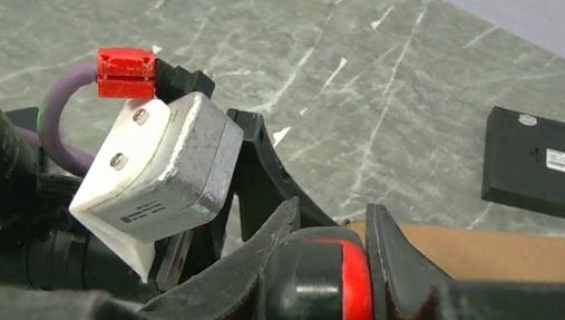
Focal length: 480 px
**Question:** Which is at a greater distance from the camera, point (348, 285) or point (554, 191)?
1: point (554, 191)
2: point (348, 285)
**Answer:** 1

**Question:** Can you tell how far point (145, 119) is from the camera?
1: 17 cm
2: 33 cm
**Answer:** 1

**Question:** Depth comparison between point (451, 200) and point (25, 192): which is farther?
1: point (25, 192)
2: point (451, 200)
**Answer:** 2

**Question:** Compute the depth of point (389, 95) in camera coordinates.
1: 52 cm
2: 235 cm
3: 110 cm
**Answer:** 1

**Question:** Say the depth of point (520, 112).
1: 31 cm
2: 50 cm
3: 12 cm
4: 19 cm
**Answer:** 2

